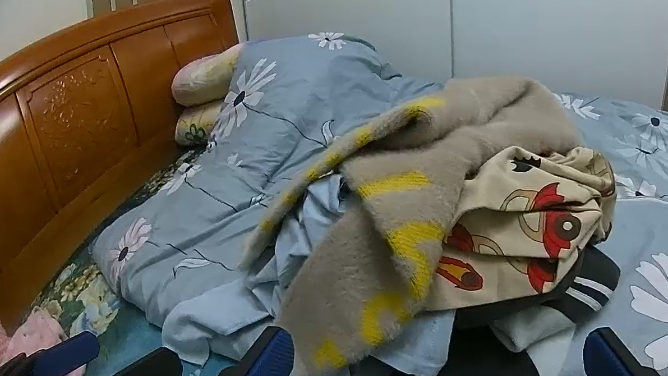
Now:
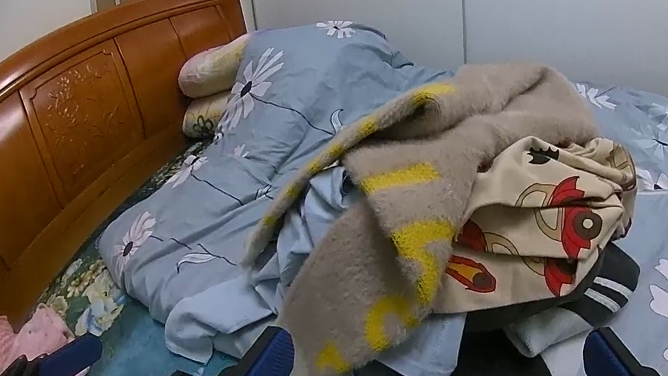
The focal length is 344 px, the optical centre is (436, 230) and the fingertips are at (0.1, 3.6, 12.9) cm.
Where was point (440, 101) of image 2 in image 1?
[431, 114]
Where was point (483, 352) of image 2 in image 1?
[471, 347]
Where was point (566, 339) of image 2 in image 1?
[550, 336]
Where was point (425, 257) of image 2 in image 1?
[417, 256]
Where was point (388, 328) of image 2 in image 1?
[383, 323]
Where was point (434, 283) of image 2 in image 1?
[426, 280]
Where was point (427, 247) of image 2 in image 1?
[419, 247]
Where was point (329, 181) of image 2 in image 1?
[327, 188]
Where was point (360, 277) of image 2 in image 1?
[356, 276]
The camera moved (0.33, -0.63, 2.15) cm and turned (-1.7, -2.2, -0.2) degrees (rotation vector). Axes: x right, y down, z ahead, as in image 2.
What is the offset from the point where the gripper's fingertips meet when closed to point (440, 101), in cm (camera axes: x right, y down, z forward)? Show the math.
In image 1: (431, 114)
Lens distortion: small
With the camera's turn undone = (431, 114) rotated by (1.7, 2.2, 0.2) degrees = (445, 102)
Shift in x = 445 - 440 = 5 px, too small to triangulate
Estimated depth: about 24.0 cm
Right of the camera: about 0.3 cm
Down from the camera: about -9.4 cm
Offset = (right, down, depth) - fingertips = (0.3, -9.4, 24.0) - (0.1, 3.6, 12.9) = (0.2, -13.0, 11.1) cm
Would the fingertips close on that exact spot? no
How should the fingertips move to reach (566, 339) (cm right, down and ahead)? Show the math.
In image 1: (550, 336)
Lens distortion: too large to triangulate
Estimated depth: about 29.2 cm
Right of the camera: about 12.0 cm
Down from the camera: about 10.1 cm
Offset = (right, down, depth) - fingertips = (12.0, 10.1, 29.2) - (0.1, 3.6, 12.9) = (11.9, 6.5, 16.3) cm
Would the fingertips close on that exact spot? no
